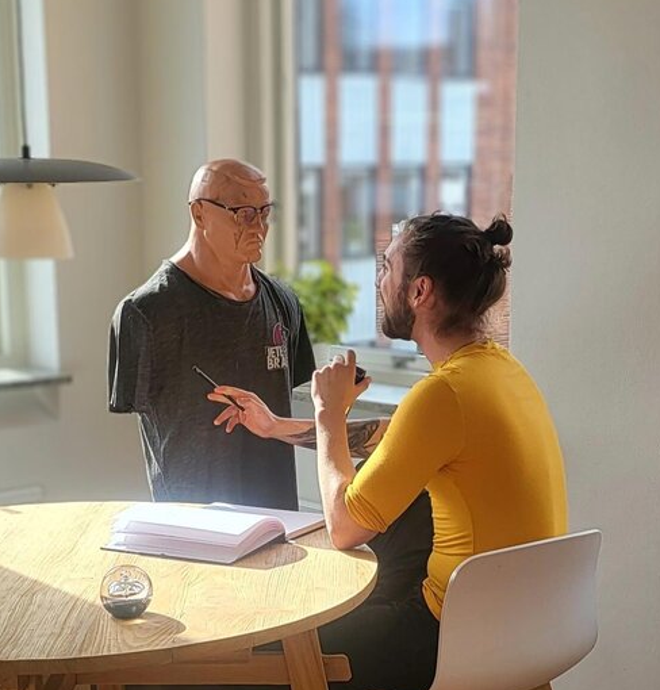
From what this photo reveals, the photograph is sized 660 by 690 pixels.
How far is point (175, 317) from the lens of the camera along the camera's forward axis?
2416 mm

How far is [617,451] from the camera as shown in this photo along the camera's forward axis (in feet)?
8.88

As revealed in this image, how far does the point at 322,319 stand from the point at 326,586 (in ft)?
6.37

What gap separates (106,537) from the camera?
2.15 m

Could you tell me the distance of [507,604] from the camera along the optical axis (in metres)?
1.91

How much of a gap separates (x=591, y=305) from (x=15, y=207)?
155 centimetres

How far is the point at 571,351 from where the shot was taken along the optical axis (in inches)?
109

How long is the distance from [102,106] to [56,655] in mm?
2581

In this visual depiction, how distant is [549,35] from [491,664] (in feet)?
4.98

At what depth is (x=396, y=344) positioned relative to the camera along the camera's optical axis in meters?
3.63

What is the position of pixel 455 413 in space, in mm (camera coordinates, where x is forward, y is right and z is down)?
(1957, 208, 114)

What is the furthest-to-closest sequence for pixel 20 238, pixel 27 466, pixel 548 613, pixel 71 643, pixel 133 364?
pixel 27 466
pixel 20 238
pixel 133 364
pixel 548 613
pixel 71 643

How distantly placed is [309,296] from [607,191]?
130 centimetres

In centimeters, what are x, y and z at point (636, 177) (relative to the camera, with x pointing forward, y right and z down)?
(263, 68, -37)

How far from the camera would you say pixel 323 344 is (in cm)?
370

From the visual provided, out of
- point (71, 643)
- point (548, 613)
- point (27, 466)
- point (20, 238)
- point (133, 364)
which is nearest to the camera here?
point (71, 643)

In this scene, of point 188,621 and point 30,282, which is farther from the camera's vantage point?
point 30,282

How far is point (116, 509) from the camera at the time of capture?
7.74 feet

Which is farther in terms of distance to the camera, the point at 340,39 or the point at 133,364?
the point at 340,39

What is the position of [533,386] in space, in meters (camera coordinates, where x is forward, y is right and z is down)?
(2.10, 0.36, 0.07)

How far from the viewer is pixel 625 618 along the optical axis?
272 cm

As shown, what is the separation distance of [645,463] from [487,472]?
2.68 feet

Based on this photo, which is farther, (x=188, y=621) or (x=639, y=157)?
(x=639, y=157)
